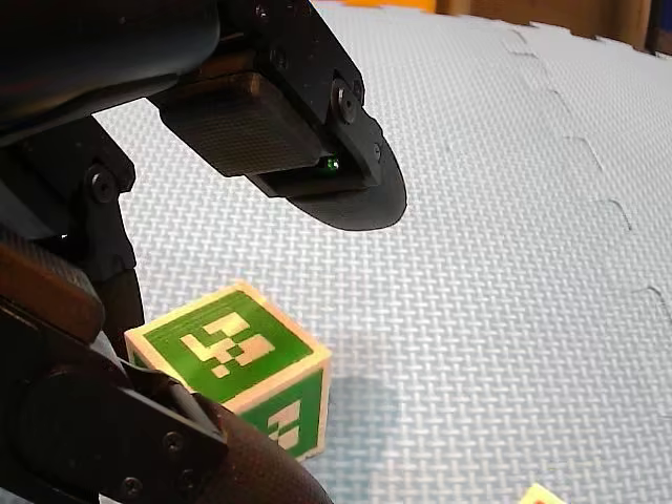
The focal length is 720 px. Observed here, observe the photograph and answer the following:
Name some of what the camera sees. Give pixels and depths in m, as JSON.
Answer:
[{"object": "green cube", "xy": [236, 362], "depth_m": 0.148}]

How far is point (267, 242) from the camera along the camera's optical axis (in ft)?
0.775

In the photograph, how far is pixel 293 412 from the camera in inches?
5.94

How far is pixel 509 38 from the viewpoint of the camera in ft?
1.412

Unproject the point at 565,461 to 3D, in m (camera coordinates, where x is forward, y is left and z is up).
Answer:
(0.164, -0.071, -0.044)

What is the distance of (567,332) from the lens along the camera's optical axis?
203 mm

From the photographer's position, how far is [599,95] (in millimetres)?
363

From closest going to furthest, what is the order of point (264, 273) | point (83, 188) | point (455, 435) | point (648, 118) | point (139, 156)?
point (83, 188)
point (455, 435)
point (264, 273)
point (139, 156)
point (648, 118)

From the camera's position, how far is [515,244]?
0.784 ft

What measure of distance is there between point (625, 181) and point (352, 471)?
202 millimetres

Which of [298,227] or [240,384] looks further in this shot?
[298,227]

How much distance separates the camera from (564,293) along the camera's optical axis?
8.57 inches

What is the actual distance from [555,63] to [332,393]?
1.038 feet

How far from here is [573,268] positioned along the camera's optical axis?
228mm

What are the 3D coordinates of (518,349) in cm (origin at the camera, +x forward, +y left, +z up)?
(19.7, -6.8, -1.8)

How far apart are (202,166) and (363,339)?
0.113 metres

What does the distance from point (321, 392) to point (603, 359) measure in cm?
9.5

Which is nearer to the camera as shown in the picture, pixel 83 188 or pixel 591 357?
pixel 83 188
